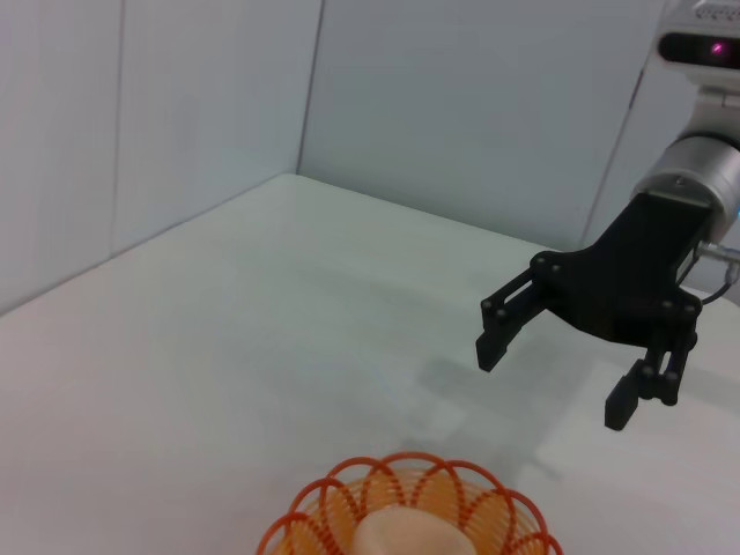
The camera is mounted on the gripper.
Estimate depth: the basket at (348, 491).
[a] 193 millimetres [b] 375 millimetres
b
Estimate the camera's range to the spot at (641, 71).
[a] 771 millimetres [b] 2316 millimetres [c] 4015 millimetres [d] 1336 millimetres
a
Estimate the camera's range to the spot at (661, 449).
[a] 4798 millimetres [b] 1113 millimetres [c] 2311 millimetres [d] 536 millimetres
d
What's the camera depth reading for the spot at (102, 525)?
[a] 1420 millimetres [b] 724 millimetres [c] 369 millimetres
c
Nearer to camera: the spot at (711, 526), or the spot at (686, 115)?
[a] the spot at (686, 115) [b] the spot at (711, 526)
b
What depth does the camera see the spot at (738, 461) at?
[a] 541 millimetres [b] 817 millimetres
a
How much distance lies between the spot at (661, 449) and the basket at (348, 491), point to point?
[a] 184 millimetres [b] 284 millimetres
b
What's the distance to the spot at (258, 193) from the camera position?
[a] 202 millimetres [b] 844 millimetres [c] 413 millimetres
b
